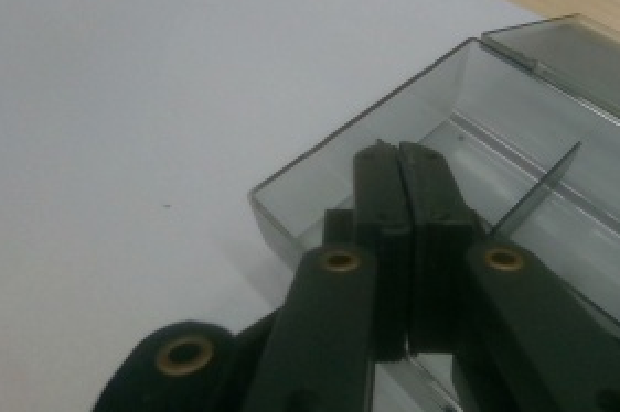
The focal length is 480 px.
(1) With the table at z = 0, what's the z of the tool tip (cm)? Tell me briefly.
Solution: The fingertips are 8.9 centimetres off the table.
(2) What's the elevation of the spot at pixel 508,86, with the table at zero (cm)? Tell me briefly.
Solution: The spot at pixel 508,86 is 3.3 centimetres above the table.
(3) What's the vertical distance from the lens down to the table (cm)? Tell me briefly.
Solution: The camera is 18.1 centimetres above the table.
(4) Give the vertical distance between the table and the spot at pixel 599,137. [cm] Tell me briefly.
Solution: The spot at pixel 599,137 is 3.3 centimetres above the table.
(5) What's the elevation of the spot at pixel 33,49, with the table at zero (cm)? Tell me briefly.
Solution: The spot at pixel 33,49 is 0.0 centimetres above the table.
